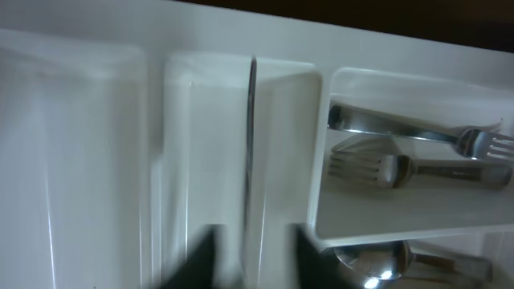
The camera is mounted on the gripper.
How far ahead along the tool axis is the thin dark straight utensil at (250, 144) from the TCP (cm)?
9.2 centimetres from the fingertips.
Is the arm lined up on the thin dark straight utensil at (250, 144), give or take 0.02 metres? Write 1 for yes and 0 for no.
1
